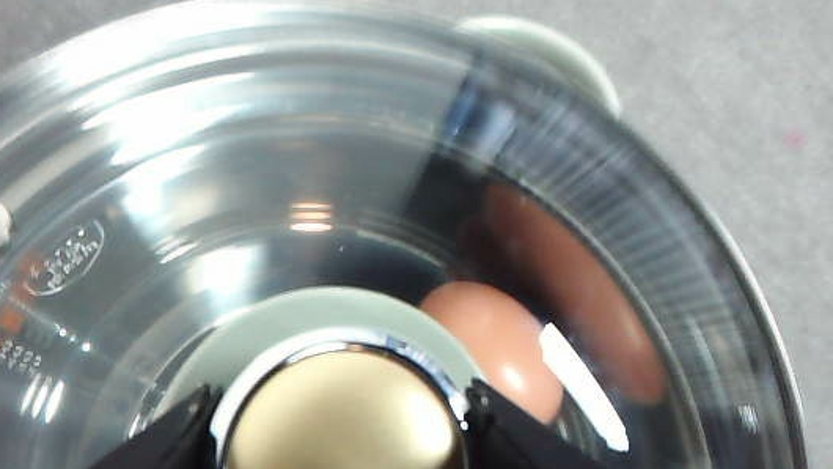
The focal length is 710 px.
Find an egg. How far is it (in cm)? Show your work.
Location: (495, 328)
Edges: (450, 283), (560, 403)
Apparent size = √((560 - 450)² + (403 - 283)²) = 163 px
True size ≈ 5.3 cm
Distance from the camera = focal length · true size / apparent size = 710 · 5.3 / 163 = 23.1 cm
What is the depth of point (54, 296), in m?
0.201
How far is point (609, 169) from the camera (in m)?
0.203
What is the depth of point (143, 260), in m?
0.215
